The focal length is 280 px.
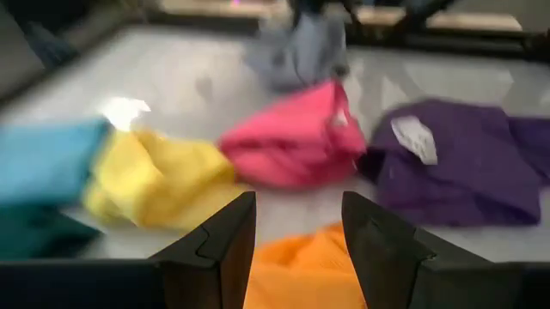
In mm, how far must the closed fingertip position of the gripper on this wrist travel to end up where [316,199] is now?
154

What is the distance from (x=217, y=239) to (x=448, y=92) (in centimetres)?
39.8

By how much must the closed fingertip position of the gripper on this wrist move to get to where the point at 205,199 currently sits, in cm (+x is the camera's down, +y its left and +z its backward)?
(1.6, 6.9, -11.9)

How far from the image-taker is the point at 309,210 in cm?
25.2

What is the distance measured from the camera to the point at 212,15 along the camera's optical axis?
540 millimetres

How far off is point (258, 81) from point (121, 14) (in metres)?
0.386

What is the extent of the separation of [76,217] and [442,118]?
37.0 centimetres

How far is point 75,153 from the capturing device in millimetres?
273

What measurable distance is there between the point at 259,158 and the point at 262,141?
0.67 inches

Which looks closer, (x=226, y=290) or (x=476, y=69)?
(x=226, y=290)

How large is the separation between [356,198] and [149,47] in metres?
0.513

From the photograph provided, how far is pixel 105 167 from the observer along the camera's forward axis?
24.0 centimetres

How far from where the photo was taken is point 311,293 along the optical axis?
172 mm

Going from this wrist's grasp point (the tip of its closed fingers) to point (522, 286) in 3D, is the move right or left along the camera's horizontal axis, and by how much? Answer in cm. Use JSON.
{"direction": "right", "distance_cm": 2.4}

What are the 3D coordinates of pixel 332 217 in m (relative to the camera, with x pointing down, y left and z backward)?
(0.054, -0.049, -0.246)

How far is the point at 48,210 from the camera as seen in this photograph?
244 millimetres

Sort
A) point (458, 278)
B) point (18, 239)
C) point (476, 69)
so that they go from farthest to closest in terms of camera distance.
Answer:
point (476, 69) → point (18, 239) → point (458, 278)

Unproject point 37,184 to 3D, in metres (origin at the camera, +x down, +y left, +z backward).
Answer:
(0.025, 0.214, -0.246)

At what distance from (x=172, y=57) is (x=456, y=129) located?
42.1cm

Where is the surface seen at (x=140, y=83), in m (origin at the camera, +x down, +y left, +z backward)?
(-0.108, 0.202, -0.410)

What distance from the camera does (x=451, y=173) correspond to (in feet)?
0.798

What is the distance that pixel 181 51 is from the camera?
0.473m

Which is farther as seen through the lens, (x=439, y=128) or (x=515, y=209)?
(x=439, y=128)

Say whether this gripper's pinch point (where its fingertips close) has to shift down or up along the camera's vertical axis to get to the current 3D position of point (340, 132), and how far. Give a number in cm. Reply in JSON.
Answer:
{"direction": "up", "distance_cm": 4.1}

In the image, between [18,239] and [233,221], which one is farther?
[18,239]

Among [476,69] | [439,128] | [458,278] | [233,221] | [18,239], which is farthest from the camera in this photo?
[476,69]

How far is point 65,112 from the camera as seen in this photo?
371mm
